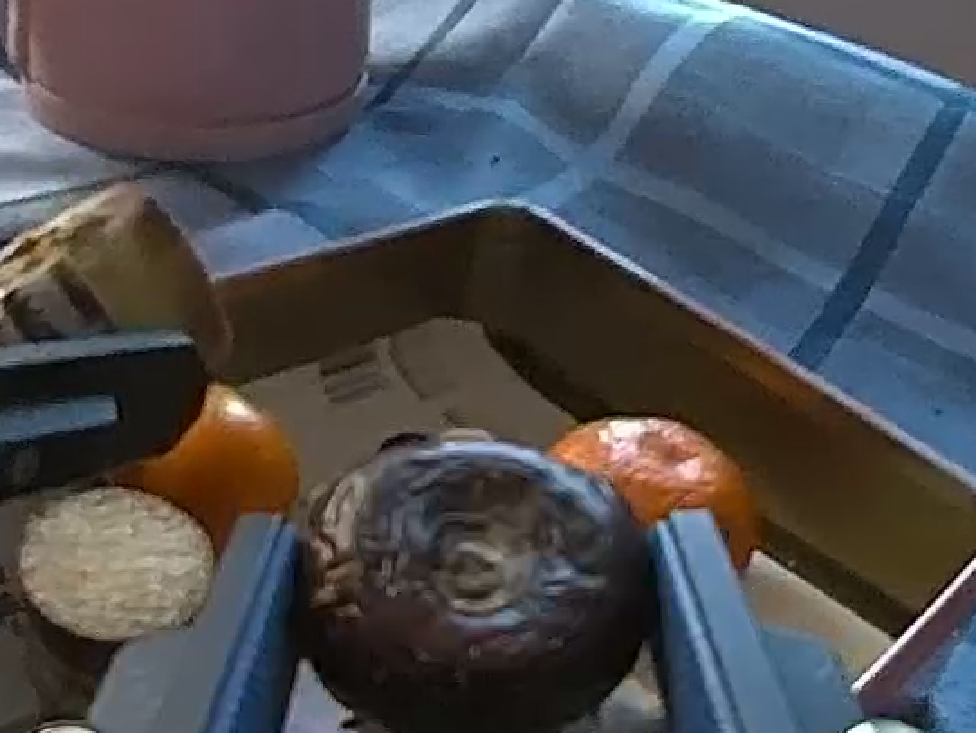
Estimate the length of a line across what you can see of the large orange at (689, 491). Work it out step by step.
Actual span ≈ 4.1 cm
Opposite edges: (593, 420), (758, 541)
Span in the image = √((758 − 593)² + (541 − 420)²) = 205 px
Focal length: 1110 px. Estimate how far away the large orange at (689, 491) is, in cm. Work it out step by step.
Depth = focal length × actual span ÷ span in the image = 1110 × 4.1 ÷ 205 = 22.2 cm
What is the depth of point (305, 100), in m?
0.393
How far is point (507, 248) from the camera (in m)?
0.274
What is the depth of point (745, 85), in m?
0.396
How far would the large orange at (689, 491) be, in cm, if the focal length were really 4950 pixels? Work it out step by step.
Depth = focal length × actual span ÷ span in the image = 4950 × 4.1 ÷ 205 = 99.0 cm
